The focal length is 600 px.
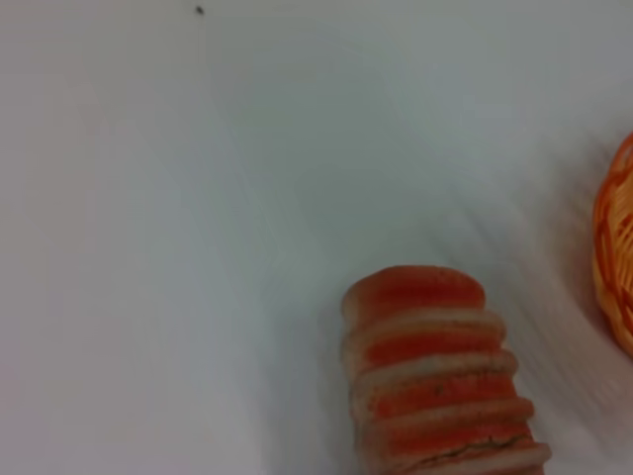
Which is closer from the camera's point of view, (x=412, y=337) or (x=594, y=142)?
(x=412, y=337)

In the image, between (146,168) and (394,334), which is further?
(146,168)

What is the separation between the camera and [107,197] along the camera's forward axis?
0.244 m

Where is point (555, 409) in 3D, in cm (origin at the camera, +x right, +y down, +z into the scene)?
(9.8, 6.7, 24.2)

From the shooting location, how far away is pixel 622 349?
0.861ft

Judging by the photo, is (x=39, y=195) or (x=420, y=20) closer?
(x=39, y=195)

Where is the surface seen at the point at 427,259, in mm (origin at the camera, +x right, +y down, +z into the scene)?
(51, 9, 263)

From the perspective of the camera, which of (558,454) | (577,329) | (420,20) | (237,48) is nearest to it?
(558,454)

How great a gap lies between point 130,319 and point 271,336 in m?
0.053

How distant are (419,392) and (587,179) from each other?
17.8cm

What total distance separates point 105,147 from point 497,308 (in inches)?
7.07

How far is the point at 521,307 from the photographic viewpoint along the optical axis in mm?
262

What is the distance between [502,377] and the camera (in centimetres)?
19.9

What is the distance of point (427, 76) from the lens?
0.319 metres

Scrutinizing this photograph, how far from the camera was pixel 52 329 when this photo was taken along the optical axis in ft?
0.704

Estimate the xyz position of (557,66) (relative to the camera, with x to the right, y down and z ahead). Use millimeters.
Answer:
(140, -98, 345)

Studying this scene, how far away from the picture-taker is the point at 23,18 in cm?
28.0

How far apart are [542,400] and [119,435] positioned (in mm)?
161

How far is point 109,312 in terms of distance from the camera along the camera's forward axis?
0.728 ft

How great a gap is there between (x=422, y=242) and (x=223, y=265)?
89 millimetres

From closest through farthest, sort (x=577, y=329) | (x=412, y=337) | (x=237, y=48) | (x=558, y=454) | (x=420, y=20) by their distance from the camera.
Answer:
(x=412, y=337) < (x=558, y=454) < (x=577, y=329) < (x=237, y=48) < (x=420, y=20)

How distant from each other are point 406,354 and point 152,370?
90mm

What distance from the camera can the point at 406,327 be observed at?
19.8 cm
